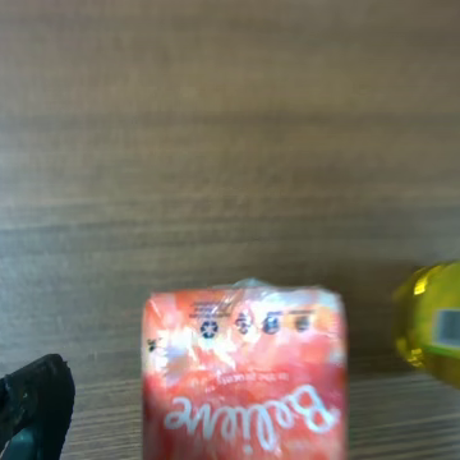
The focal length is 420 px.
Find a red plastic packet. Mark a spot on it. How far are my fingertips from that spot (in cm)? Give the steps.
Where the fingertips would meet: pixel (286, 378), depth ≈ 9.5 cm
Red plastic packet: pixel (244, 344), depth ≈ 10.8 cm
Ahead = object depth − fingertip depth = 10.8 − 9.5 = 1.3 cm
Right of the fingertips ≈ -1.1 cm
Down from the fingertips ≈ -0.4 cm
Total distance = √(ahead² + right² + down²) = √(1.3² + (-1.1)² + (-0.4)²) = 1.7 cm
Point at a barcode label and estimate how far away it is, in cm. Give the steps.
Location: (458, 321)
Edges: (456, 309), (456, 348)
Size in the image = 348 − 309 = 39 px
Actual size ≈ 1.6 cm
Distance = focal length × actual size / size in the image = 420 × 1.6 / 39 = 17.2 cm
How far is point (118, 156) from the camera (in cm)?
22.1
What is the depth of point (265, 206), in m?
0.23
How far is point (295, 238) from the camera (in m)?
0.23
